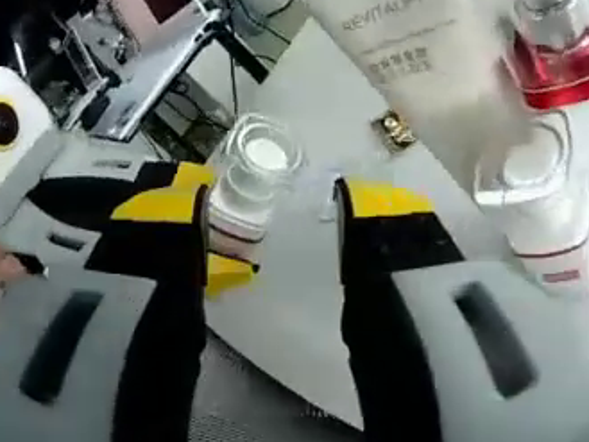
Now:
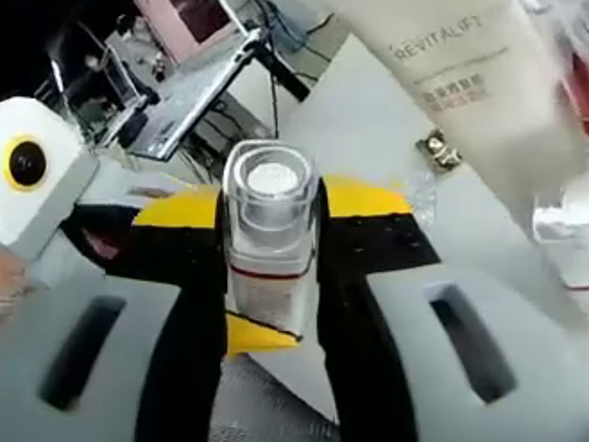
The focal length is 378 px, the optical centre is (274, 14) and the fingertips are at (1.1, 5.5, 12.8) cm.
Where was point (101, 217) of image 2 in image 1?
[68, 189]
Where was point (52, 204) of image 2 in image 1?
[22, 171]
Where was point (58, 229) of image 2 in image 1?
[25, 198]
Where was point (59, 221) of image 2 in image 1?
[27, 189]
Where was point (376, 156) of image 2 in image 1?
[333, 135]
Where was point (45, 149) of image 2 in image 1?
[18, 113]
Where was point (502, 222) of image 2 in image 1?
[452, 192]
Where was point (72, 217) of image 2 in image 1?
[39, 188]
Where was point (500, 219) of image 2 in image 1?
[451, 189]
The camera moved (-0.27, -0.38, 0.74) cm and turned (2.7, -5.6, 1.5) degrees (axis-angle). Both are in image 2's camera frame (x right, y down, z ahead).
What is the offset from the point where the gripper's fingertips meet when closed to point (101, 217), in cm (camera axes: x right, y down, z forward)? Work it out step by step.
In image 1: (68, 189)
Lens distortion: too large to triangulate
Estimated depth ~ 16.5 cm
Right of the camera ~ -9.2 cm
Down from the camera ~ 10.8 cm
Offset = (right, down, depth) - fingertips = (-9.2, 10.8, 16.5) - (1.1, 5.5, 12.8) = (-10.3, 5.3, 3.7) cm
Between the fingers? no
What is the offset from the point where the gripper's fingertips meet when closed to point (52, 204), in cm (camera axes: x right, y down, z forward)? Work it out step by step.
In image 1: (22, 171)
Lens distortion: too large to triangulate
Estimated depth ~ 14.6 cm
Right of the camera ~ -11.0 cm
Down from the camera ~ 9.5 cm
Offset = (right, down, depth) - fingertips = (-11.0, 9.5, 14.6) - (1.1, 5.5, 12.8) = (-12.1, 4.0, 1.8) cm
Between the fingers? no
